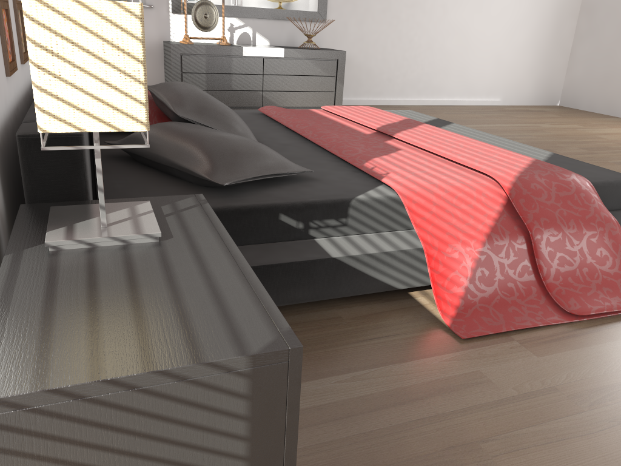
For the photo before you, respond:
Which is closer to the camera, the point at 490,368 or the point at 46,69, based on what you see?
the point at 46,69

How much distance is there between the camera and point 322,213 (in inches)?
67.3

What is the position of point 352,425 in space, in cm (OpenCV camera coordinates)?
(9, 43, 120)

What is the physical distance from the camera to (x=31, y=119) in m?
1.34

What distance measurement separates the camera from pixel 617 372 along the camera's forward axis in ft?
4.74

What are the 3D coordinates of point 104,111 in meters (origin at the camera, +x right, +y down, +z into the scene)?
(-0.35, -0.21, 0.92)

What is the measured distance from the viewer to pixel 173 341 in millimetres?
713

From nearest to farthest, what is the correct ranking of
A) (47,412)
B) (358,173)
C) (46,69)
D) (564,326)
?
(47,412)
(46,69)
(564,326)
(358,173)

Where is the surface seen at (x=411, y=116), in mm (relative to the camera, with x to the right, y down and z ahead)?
(653, -751, 3477)

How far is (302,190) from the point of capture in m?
1.80

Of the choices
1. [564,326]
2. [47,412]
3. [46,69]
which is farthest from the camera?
[564,326]

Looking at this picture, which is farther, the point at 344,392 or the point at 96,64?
the point at 344,392

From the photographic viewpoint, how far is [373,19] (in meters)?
5.89

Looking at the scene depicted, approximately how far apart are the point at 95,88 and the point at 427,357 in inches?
41.6

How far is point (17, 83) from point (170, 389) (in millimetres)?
1406

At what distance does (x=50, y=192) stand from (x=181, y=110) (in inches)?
36.6

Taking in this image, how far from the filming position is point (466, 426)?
1.21 m

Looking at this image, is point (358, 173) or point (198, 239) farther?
point (358, 173)

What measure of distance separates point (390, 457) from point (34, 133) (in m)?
1.04

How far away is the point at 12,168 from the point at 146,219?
0.59 metres

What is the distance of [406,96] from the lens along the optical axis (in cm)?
638

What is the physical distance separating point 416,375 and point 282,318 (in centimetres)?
72

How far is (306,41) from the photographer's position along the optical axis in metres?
5.37
